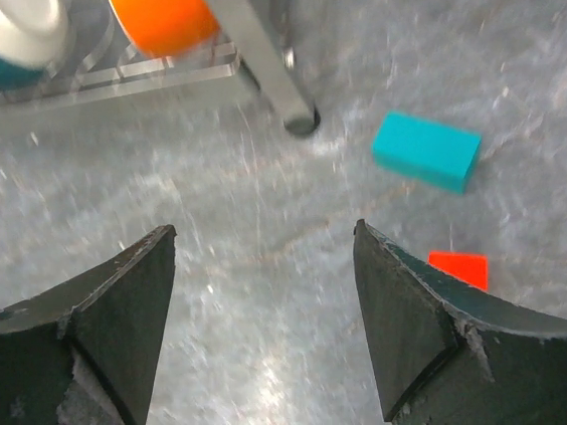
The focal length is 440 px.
Compared with the jaws, is the orange bowl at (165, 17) on the left or the right?
a) right
b) left
b)
Looking at the image, does the teal block sit to the right of the end effector?
a) No
b) Yes
b)
